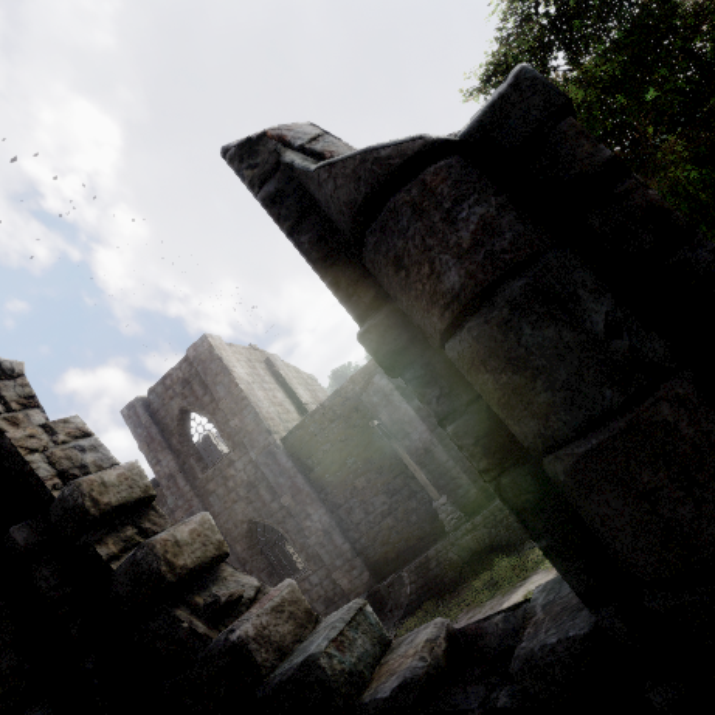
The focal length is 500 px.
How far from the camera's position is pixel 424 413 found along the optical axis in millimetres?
19362

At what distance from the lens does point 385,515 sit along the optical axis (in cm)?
1951

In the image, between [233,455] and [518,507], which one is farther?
[233,455]

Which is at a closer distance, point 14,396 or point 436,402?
point 436,402

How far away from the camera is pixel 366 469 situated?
1979 cm

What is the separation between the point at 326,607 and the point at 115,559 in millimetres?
17680

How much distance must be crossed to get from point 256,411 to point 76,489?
16.8 metres

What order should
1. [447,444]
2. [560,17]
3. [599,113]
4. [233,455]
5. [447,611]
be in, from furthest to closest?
1. [233,455]
2. [447,444]
3. [447,611]
4. [560,17]
5. [599,113]

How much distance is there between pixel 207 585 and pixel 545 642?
2925 millimetres

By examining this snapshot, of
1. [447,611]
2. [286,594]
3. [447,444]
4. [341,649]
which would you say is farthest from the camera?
[447,444]

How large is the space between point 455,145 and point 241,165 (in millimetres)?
1284

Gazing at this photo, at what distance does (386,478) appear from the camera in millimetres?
19525

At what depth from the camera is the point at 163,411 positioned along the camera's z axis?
22910mm

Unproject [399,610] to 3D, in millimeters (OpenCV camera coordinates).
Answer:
(1480, 9026, 17601)

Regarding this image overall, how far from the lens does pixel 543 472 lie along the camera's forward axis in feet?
7.32

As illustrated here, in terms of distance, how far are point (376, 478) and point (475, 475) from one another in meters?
3.83

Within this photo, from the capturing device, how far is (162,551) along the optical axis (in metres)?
4.07

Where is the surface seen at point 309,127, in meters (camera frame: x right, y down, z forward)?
(-0.28, -1.30, 2.83)

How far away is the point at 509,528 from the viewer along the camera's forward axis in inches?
641

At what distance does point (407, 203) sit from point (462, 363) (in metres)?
0.71

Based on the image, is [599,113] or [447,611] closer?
[599,113]

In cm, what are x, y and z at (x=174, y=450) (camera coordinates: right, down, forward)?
(-849, 434, 2255)

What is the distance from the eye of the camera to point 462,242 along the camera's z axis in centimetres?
200
